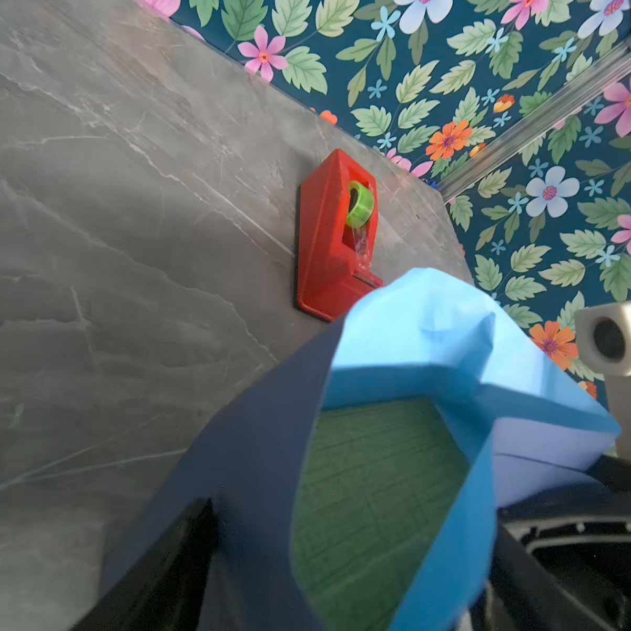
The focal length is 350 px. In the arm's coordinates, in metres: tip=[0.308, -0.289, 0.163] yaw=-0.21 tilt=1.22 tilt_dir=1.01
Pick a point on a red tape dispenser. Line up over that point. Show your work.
Red tape dispenser: at (338, 202)
Where the gripper would land: (135, 554)
Gap right in the picture ≈ 0.072 m
Gap up in the picture ≈ 0.260 m
Picture right, in the arm's axes = (cos(yaw), sin(yaw)) = (cos(-0.21), sin(-0.21)) = (0.978, -0.208)
Picture up, in the arm's axes = (-sin(yaw), cos(yaw)) = (0.208, 0.978)
Move = gap right * picture right + gap up * picture up = 0.072 * (0.978, -0.208) + 0.260 * (0.208, 0.978) = (0.124, 0.239) m
New position = tip + move = (0.308, -0.289) + (0.124, 0.239) = (0.432, -0.050) m
Distance to move = sqrt(0.124^2 + 0.239^2) = 0.269 m
Lined up before the move (within 0.02 m)? 0.269 >= 0.02, so no
